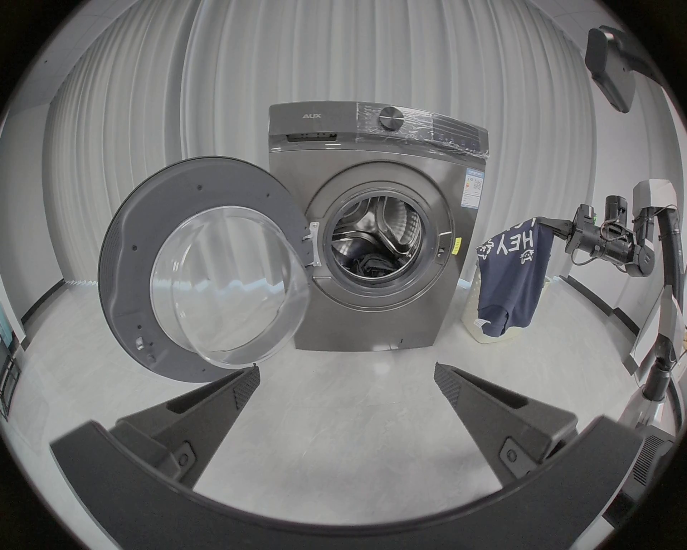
Input: Report the depth value at the grey washing machine at column 373, row 143.
1) 31.1 in 2) 15.0 in 3) 3.5 in 4) 7.2 in
Output: 2) 15.0 in
Input: Give the depth of the navy T-shirt at column 513, row 275 relative to the camera.
1) 7.2 in 2) 11.6 in
Output: 2) 11.6 in
Input: Point column 461, row 235 is how far from the camera?
1) 19.6 in 2) 34.9 in
Output: 1) 19.6 in
Input: Give me the depth of point column 226, row 250.
1) 10.6 in 2) 4.8 in 3) 23.2 in
Output: 1) 10.6 in
Input: Under 10 in from the camera, point column 335, row 417?
1) No 2) Yes
Output: 1) No
Input: From where the camera sits, does point column 176, row 283 lie nearer than point column 313, row 266?
1) Yes 2) No
Output: 1) Yes
Input: Does point column 260, row 147 or point column 452, row 270 sit farther from the camera?
1) point column 452, row 270 2) point column 260, row 147
Output: 2) point column 260, row 147
